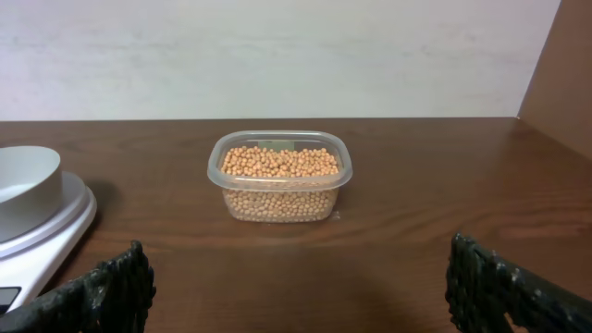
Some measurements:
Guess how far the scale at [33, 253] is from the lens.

roughly 10.9 inches

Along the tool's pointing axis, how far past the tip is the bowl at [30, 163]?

roughly 8.7 inches

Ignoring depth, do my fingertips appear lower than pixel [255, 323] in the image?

no

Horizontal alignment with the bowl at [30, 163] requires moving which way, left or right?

left

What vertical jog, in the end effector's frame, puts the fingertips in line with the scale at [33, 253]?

down: 4.7 inches

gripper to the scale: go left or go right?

left

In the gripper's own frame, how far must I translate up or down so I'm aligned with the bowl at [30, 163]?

down: 2.4 inches

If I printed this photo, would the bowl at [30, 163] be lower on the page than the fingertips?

no

